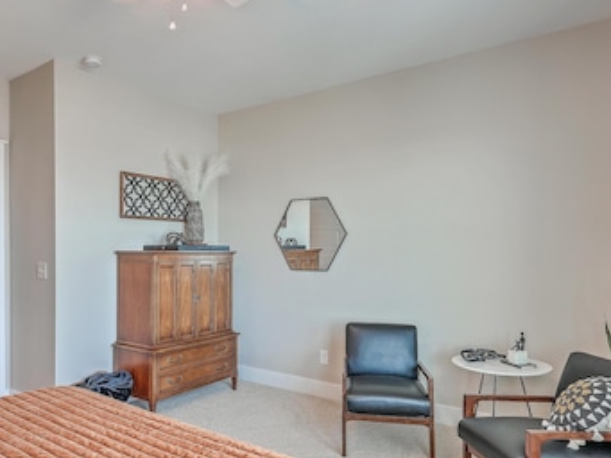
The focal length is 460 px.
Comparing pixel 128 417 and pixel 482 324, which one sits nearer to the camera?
pixel 128 417

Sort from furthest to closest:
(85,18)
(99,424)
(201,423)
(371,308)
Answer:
(371,308), (201,423), (85,18), (99,424)

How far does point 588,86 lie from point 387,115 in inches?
52.2

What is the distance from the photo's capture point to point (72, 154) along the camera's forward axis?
3.49 meters

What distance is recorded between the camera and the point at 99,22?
2.84 m

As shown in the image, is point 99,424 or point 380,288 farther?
point 380,288

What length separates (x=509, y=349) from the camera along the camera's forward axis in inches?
132

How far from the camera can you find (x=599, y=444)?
90.2 inches

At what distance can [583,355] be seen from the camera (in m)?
2.71

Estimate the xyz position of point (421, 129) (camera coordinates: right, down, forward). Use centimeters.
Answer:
(88, -77, 381)

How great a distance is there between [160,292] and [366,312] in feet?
5.73

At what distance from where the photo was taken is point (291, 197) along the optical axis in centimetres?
441

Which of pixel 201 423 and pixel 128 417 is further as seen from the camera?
pixel 201 423

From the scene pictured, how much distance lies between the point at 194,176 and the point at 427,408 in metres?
2.70

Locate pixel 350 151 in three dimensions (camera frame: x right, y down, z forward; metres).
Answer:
(0.35, -0.67, 4.11)

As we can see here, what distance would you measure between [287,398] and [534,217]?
96.0 inches

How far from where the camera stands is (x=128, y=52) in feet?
10.9

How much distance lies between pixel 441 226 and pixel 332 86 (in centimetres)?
157

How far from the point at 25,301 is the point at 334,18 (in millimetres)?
3173

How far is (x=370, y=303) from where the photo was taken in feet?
13.1

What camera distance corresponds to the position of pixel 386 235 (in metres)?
3.92

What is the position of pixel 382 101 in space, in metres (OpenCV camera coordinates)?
(0.60, -1.05, 3.98)

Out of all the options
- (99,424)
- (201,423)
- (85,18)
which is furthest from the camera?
(201,423)
